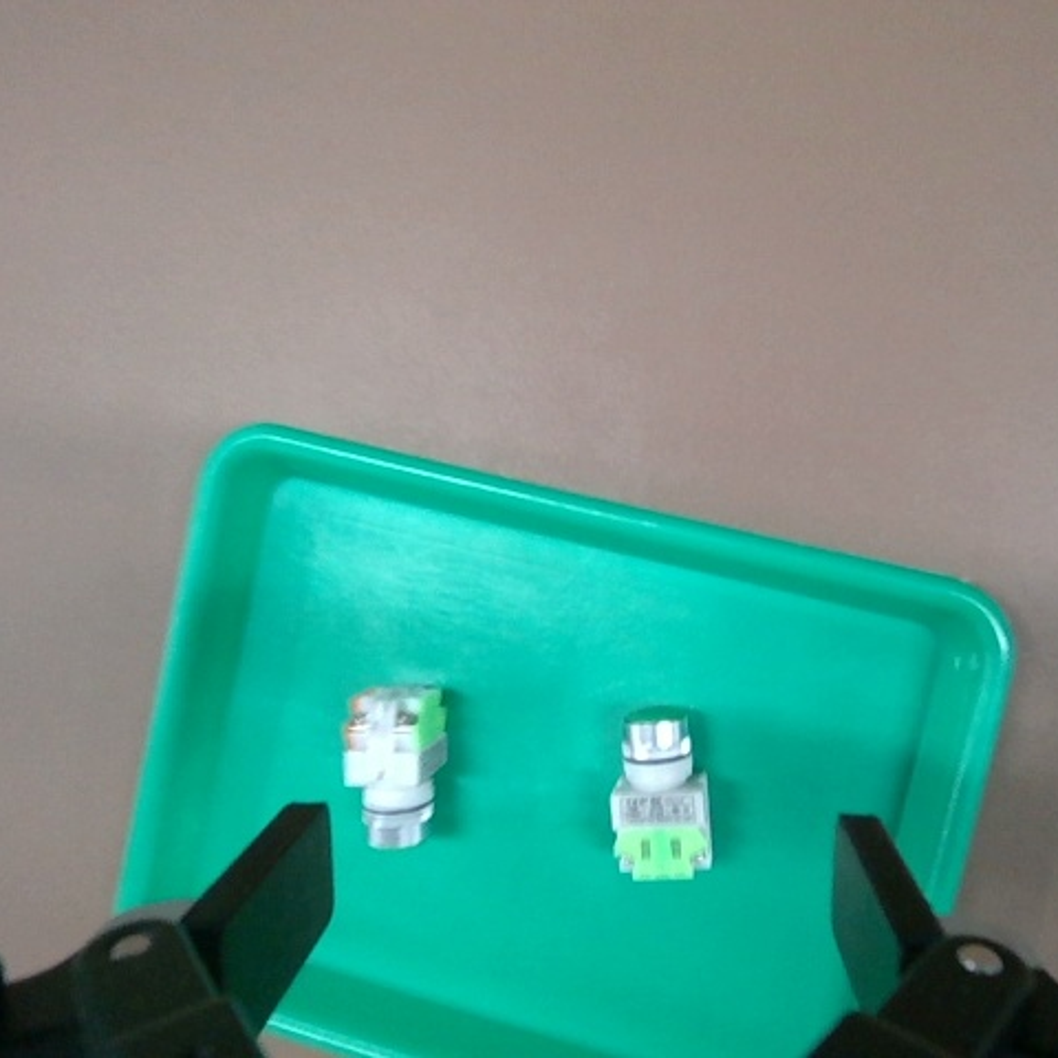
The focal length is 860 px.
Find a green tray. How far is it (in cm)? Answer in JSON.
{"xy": [292, 494], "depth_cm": 37.7}
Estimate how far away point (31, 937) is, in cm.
39.7
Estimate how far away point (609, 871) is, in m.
0.37
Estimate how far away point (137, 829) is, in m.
0.37
